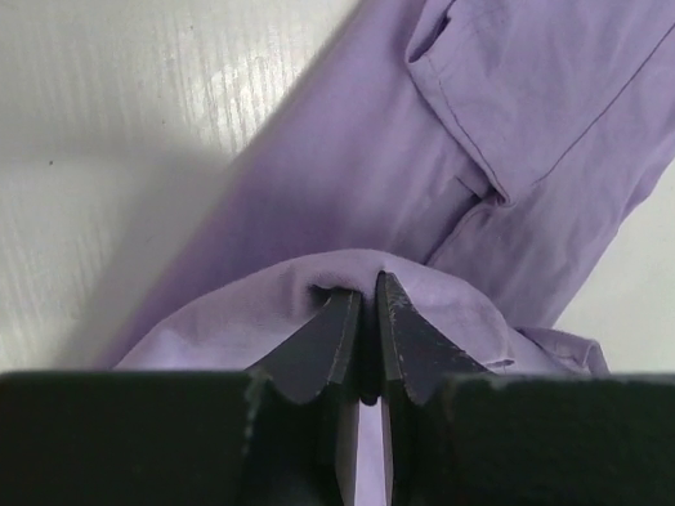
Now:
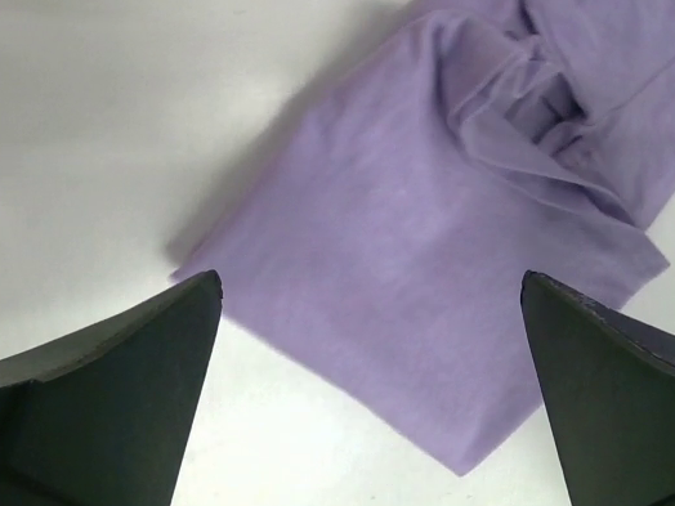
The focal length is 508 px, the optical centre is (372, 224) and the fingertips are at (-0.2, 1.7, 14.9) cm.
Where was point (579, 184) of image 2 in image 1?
[498, 272]
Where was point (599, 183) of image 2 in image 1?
[523, 259]
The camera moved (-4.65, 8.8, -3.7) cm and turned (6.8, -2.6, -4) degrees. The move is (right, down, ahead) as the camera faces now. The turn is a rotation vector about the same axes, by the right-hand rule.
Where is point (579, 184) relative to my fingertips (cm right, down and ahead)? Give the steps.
Same point in image 1: (498, 272)
Lens distortion: small
Without the rotation = (498, 272) rotated by (-6.8, 2.6, 4) degrees = (520, 345)
Shift in y = 345 - 184 = 161 px
Pixels from centre = 345 - 224 = 121 px
Depth = (focal length · move down - pixels from centre · move ahead) / shift = (508 · 8.8 - 121 · (-3.7)) / 161 = (4470.4 - (-447.7)) / 161 = 4918.1 / 161 = 30.5 cm
Right of the camera = (x - centre x) · depth / focal length = (579 - 372) · 30.5 / 508 = 12.4 cm
Down from the camera = (y - centre y) · depth / focal length = (184 - 224) · 30.5 / 508 = -2.4 cm
From the fingertips = (right, down, depth) - fingertips = (12.4, -2.4, 30.5) - (-0.2, 1.7, 14.9) = (12.6, -4.1, 15.6) cm
Between the fingers? no
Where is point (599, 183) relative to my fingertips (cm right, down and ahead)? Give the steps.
Same point in image 1: (523, 259)
Lens distortion: small
Without the rotation = (523, 259) rotated by (-6.8, 2.6, 4) degrees = (546, 333)
Shift in y = 333 - 183 = 150 px
Pixels from centre = 333 - 224 = 109 px
Depth = (focal length · move down - pixels from centre · move ahead) / shift = (508 · 8.8 - 109 · (-3.7)) / 150 = (4470.4 - (-403.3)) / 150 = 4873.7 / 150 = 32.5 cm
Right of the camera ≈ 14.7 cm
Down from the camera ≈ -2.6 cm
From the fingertips = (right, down, depth) - fingertips = (14.7, -2.6, 32.5) - (-0.2, 1.7, 14.9) = (14.9, -4.3, 17.6) cm
Between the fingers? no
